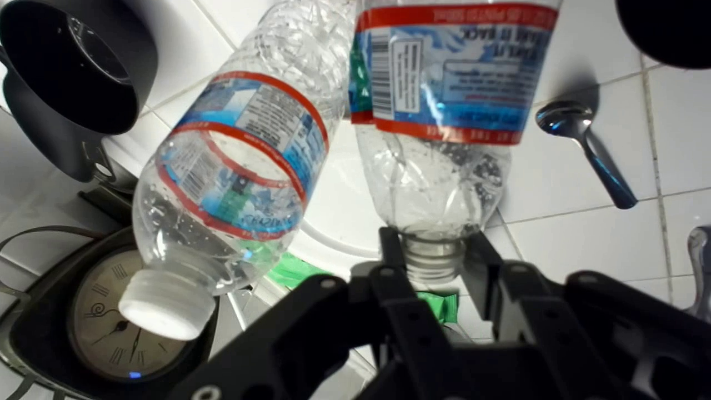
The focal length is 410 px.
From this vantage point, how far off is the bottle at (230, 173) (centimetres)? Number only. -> 14.7
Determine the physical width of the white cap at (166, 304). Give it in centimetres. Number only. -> 2.8
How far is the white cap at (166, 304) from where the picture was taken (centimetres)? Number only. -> 12.9
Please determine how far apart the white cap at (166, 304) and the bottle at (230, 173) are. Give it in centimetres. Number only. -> 4.9
